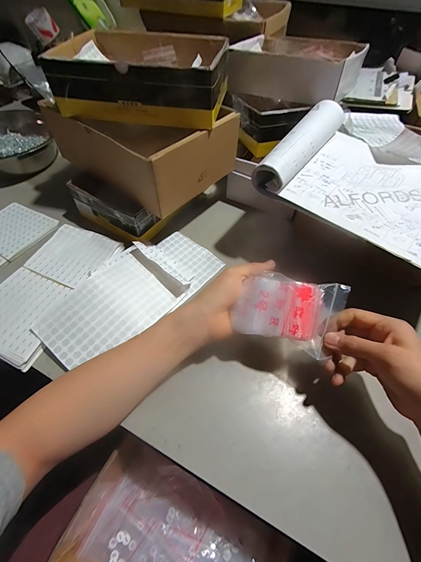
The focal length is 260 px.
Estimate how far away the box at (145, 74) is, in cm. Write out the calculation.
Opposite edges: (42, 70), (227, 81)
Real size: about 30.4 cm
Apparent size = sqrt((227 - 42)^2 + (81 - 70)^2) = 185 px
Distance = focal length * real size / apparent size = 260 * 30.4 / 185 = 42.7 cm
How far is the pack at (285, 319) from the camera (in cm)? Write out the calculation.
Opposite edges: (244, 281), (339, 312)
Real size: about 12.1 cm
Apparent size = sqrt((339 - 244)^2 + (312 - 281)^2) = 100 px
Distance = focal length * real size / apparent size = 260 * 12.1 / 100 = 31.5 cm
